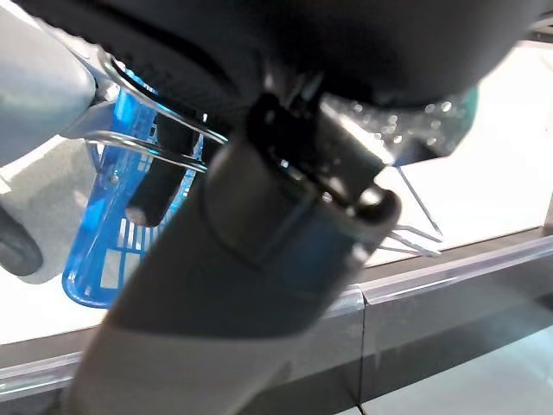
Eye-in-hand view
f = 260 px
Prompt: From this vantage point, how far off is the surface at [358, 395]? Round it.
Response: 64 cm

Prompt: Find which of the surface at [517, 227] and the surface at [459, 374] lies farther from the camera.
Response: the surface at [517, 227]

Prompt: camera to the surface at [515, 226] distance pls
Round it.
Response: 86 cm

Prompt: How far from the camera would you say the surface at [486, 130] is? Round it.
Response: 70 cm

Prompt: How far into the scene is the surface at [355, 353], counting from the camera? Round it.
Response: 59 cm

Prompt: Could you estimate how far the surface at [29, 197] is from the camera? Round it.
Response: 45 cm

